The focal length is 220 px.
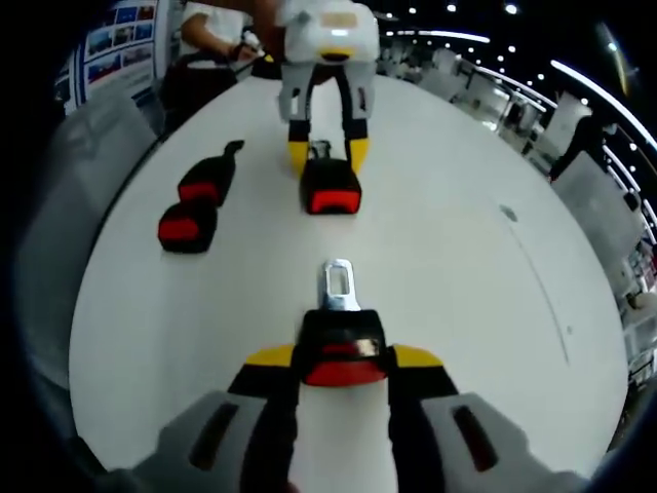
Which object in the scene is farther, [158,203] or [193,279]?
[158,203]

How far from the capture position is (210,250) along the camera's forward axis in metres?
0.167

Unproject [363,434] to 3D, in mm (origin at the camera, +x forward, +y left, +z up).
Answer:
(100, -18, -115)

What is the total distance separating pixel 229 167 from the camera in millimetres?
201

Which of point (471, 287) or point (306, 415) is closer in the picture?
point (306, 415)

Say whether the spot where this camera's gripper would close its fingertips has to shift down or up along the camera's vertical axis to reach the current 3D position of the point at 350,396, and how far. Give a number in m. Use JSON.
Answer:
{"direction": "down", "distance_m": 0.030}

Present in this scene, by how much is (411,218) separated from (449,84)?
1.482m

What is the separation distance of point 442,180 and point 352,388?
0.297m

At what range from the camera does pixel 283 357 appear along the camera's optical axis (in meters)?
0.090

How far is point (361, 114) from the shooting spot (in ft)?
0.596

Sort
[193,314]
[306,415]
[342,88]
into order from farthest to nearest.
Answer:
[342,88], [193,314], [306,415]

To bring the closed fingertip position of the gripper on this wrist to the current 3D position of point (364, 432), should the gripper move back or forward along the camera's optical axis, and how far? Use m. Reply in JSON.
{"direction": "back", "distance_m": 0.025}

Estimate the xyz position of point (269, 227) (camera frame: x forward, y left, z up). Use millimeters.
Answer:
(189, 59, 22)

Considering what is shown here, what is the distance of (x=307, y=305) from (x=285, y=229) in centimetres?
7.4

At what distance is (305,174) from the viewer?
0.673 feet

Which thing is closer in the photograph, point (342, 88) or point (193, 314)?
point (193, 314)

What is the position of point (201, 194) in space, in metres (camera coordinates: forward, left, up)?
(0.173, 0.127, 0.054)

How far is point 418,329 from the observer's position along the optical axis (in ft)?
0.487

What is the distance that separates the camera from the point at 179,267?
0.151 metres

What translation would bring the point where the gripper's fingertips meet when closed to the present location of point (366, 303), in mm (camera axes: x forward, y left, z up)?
(32, -20, 23)

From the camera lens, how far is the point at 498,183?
1.098ft

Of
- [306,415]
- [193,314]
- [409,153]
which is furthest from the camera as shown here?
[409,153]

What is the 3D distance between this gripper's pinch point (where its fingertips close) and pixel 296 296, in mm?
52

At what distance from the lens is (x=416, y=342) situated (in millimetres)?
142

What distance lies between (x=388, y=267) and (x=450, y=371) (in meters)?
0.101

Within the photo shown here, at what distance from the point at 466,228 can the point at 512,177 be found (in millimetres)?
375

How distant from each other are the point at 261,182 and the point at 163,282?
0.489 feet
